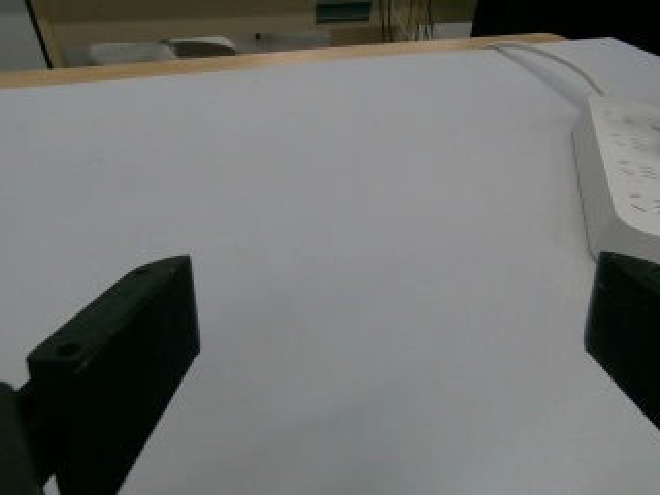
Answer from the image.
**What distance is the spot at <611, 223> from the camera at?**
~23.8 centimetres

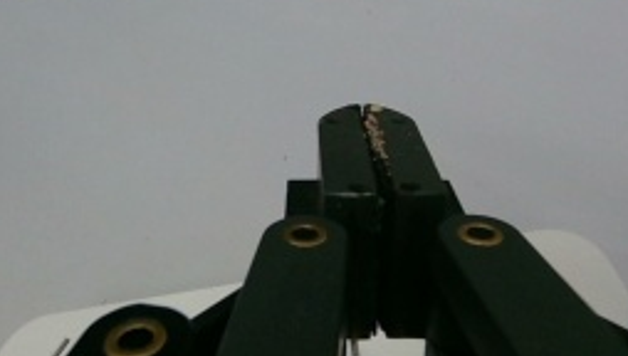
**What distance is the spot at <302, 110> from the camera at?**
~28.9 centimetres

